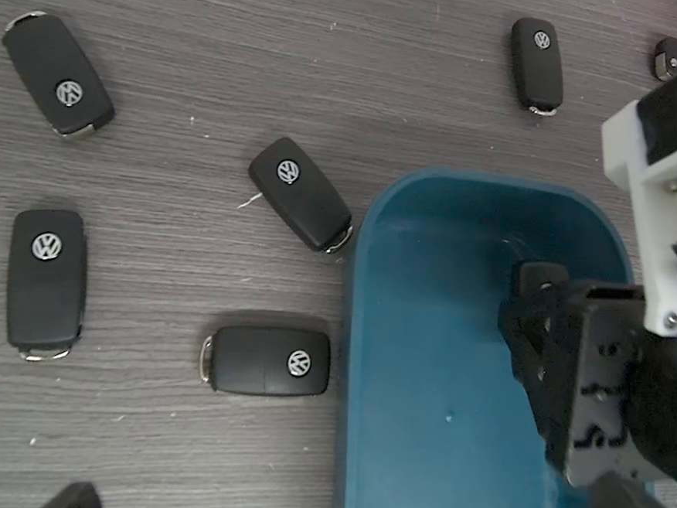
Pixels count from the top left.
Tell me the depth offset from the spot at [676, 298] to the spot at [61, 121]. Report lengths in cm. The additional distance from the camera to the spot at [61, 121], beyond the spot at [676, 298], is 9.0 cm.
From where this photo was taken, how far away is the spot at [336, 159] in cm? The scene depth at the spot at [336, 159] is 33.1 cm.
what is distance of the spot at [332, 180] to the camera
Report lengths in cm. From where the picture was taken, the spot at [332, 180] is about 32.7 cm away.
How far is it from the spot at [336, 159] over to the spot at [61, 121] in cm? The segment joining the spot at [336, 159] and the spot at [61, 121] has a length of 15.8 cm.
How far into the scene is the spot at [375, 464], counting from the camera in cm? Relative to the camera, the spot at [375, 464] sits at a depth of 29.9 cm.
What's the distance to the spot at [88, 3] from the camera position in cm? The spot at [88, 3] appears at a camera distance of 30.2 cm.
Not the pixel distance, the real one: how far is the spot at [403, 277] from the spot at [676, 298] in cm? Between the spot at [403, 277] and the spot at [676, 298], the distance is 16.1 cm.
